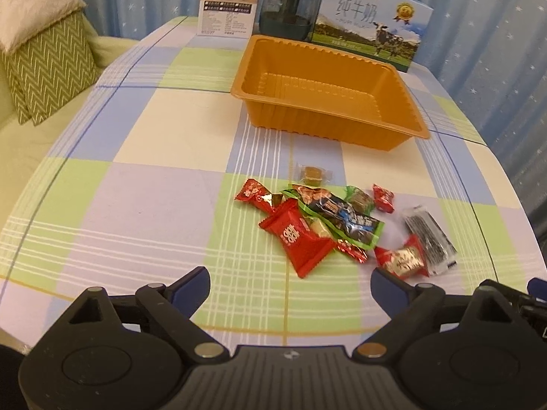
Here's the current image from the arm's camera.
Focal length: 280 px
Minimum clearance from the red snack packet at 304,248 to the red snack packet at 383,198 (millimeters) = 99 millimetres
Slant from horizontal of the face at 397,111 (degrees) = 76°
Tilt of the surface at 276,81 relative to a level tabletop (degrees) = 4°
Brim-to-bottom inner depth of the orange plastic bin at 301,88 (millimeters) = 66 millimetres
